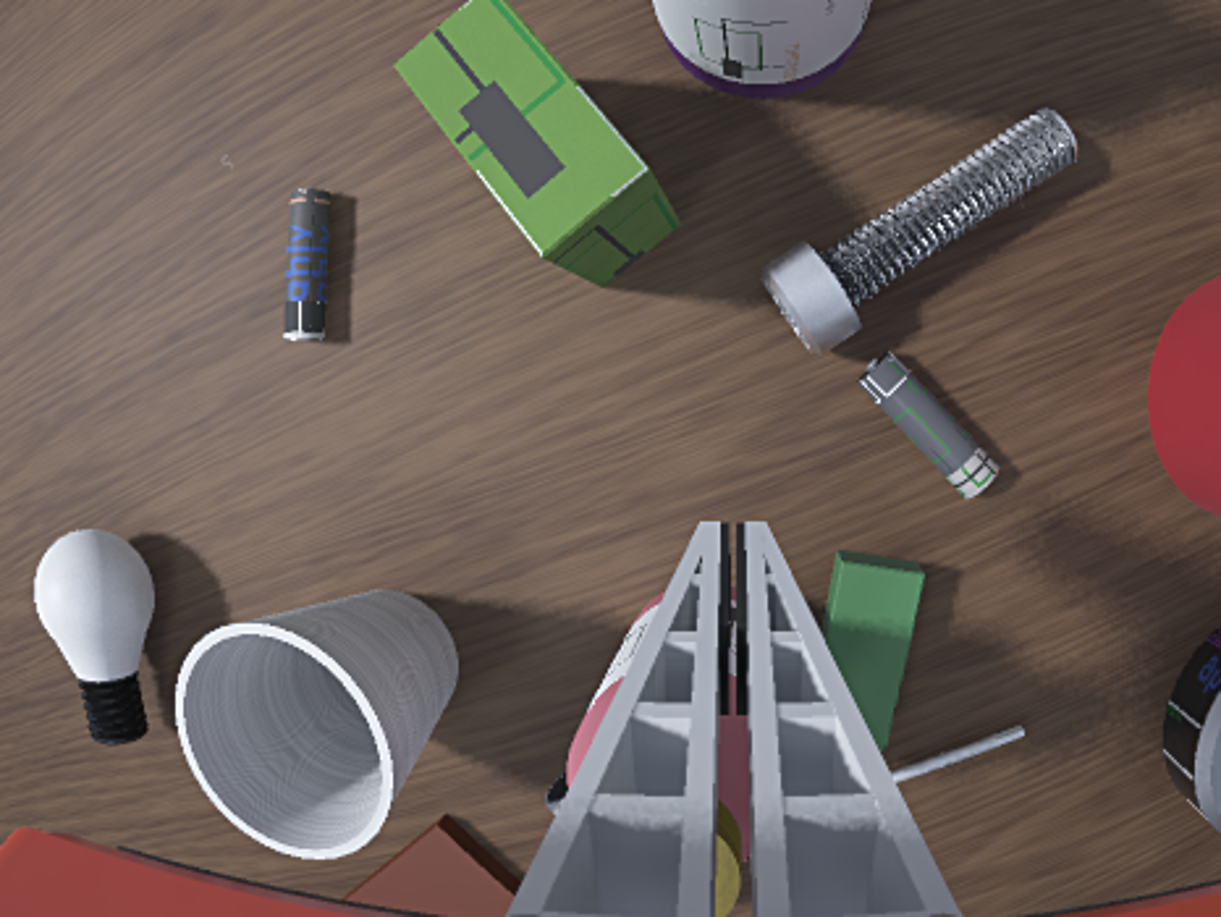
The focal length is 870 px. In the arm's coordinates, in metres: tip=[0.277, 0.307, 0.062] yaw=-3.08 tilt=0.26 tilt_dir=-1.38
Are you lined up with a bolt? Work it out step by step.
Bolt: pixel (913, 229)
Spot straight below the gripper: (745, 488)
Offset right in the image ~ 0.049 m
Offset up in the image ~ 0.077 m
Image right, in the arm's axes = (cos(yaw), sin(yaw)) = (cos(-3.08), sin(-3.08)) = (-0.998, -0.062)
Image up, in the arm's axes = (-sin(yaw), cos(yaw)) = (0.062, -0.998)
Move = offset right * image right + offset up * image up = 0.049 * (-0.998, -0.062) + 0.077 * (0.062, -0.998) = (-0.044, -0.080) m
Target = tip + move = (0.277, 0.307) + (-0.044, -0.080) = (0.233, 0.227) m
Length of the move = sqrt((-0.044)**2 + (-0.080)**2) = 0.091 m
Lined up (within 0.02 m)? 0.091 >= 0.02, so no
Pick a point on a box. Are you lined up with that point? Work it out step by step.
Box: pixel (538, 140)
Spot straight below the gripper: (745, 488)
Offset right in the image ~ -0.046 m
Offset up in the image ~ 0.091 m
Image right, in the arm's axes = (cos(yaw), sin(yaw)) = (cos(-3.08), sin(-3.08)) = (-0.998, -0.062)
Image up, in the arm's axes = (-sin(yaw), cos(yaw)) = (0.062, -0.998)
Move = offset right * image right + offset up * image up = -0.046 * (-0.998, -0.062) + 0.091 * (0.062, -0.998) = (0.052, -0.088) m
Target = tip + move = (0.277, 0.307) + (0.052, -0.088) = (0.329, 0.219) m
Length of the move = sqrt(0.052**2 + (-0.088)**2) = 0.102 m
Lined up (within 0.02 m)? 0.102 >= 0.02, so no
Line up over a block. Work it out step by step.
Block: pixel (873, 630)
Spot straight below the gripper: (745, 488)
Offset right in the image ~ 0.039 m
Offset up in the image ~ -0.040 m
Image right, in the arm's axes = (cos(yaw), sin(yaw)) = (cos(-3.08), sin(-3.08)) = (-0.998, -0.062)
Image up, in the arm's axes = (-sin(yaw), cos(yaw)) = (0.062, -0.998)
Move = offset right * image right + offset up * image up = 0.039 * (-0.998, -0.062) + (-0.040) * (0.062, -0.998) = (-0.041, 0.038) m
Target = tip + move = (0.277, 0.307) + (-0.041, 0.038) = (0.236, 0.345) m
Length of the move = sqrt((-0.041)**2 + 0.038**2) = 0.056 m
Lined up before moving (within 0.02 m)? 0.056 >= 0.02, so no
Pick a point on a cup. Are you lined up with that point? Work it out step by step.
Cup: pixel (307, 727)
Spot straight below the gripper: (745, 488)
Offset right in the image ~ -0.141 m
Offset up in the image ~ -0.077 m
Image right, in the arm's axes = (cos(yaw), sin(yaw)) = (cos(-3.08), sin(-3.08)) = (-0.998, -0.062)
Image up, in the arm's axes = (-sin(yaw), cos(yaw)) = (0.062, -0.998)
Move = offset right * image right + offset up * image up = -0.141 * (-0.998, -0.062) + (-0.077) * (0.062, -0.998) = (0.136, 0.086) m
Target = tip + move = (0.277, 0.307) + (0.136, 0.086) = (0.413, 0.393) m
Length of the move = sqrt(0.136**2 + 0.086**2) = 0.161 m
Lined up (within 0.02 m)? 0.161 >= 0.02, so no
